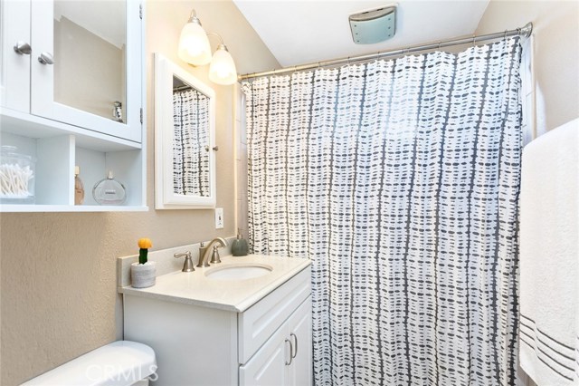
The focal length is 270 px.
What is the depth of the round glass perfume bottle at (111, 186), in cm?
87.1
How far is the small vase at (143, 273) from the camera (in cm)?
98.0
